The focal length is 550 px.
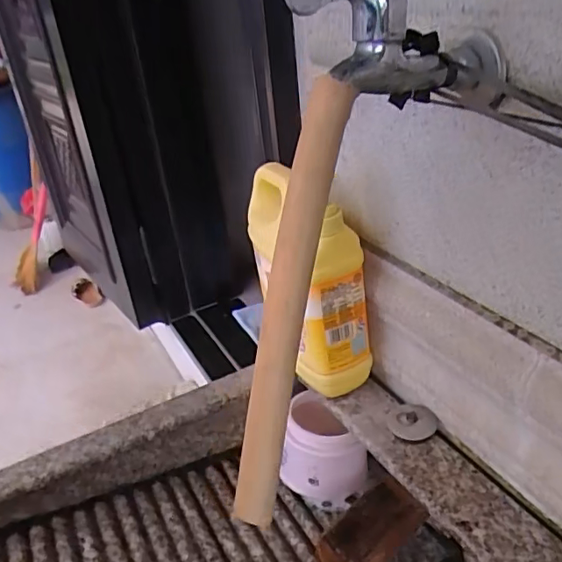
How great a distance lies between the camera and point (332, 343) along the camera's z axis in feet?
1.739

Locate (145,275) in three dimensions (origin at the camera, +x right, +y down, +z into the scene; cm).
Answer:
(-39.0, -1.6, 159.0)

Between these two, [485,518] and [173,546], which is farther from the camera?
[173,546]

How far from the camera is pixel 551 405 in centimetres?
37.4

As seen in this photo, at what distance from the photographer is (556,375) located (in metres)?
0.371

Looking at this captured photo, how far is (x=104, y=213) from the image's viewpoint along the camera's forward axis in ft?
5.101

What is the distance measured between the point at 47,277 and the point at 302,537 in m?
2.303

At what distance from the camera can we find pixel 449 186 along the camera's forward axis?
1.389 ft

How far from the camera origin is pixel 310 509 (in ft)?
1.893

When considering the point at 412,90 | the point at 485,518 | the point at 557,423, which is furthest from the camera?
the point at 485,518

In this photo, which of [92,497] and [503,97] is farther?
[92,497]

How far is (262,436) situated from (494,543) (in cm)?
23.9

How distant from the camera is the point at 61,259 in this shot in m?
2.660

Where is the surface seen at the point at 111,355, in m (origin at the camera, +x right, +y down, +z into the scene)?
(-0.619, 0.272, 2.035)

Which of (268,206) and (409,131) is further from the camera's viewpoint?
(268,206)

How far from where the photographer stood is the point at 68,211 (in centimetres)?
193.4

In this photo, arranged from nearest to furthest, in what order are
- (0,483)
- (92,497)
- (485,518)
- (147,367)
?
(485,518) < (0,483) < (92,497) < (147,367)

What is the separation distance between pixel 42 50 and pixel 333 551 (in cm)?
160.1

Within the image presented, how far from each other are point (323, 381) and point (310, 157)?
1.054 ft

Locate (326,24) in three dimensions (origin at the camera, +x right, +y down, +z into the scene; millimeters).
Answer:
(37, -209, 442)

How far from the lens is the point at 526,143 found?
1.132ft

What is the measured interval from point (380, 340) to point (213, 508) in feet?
0.809

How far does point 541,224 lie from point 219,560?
1.344ft
